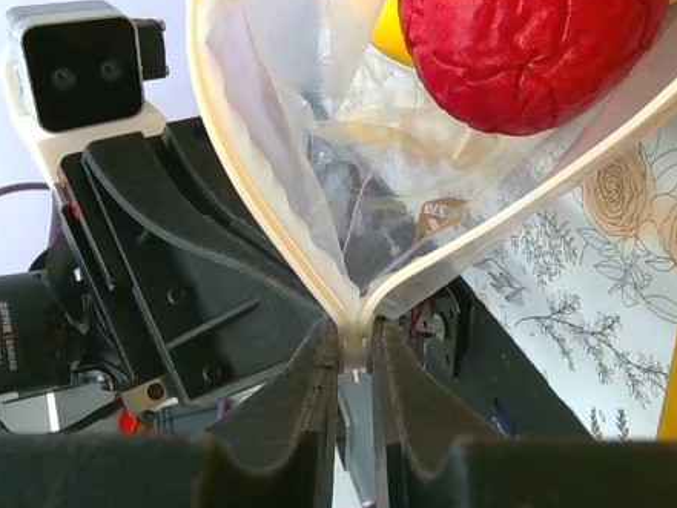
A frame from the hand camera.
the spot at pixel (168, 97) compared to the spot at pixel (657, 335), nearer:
The spot at pixel (657, 335)
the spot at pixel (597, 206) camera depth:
23.4 centimeters
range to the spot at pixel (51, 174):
22.7 centimeters
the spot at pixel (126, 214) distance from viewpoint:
21.1 centimeters
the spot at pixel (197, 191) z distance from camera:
21.0 centimeters
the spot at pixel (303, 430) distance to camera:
8.1 centimeters
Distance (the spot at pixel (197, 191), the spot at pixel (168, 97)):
48.9 centimeters
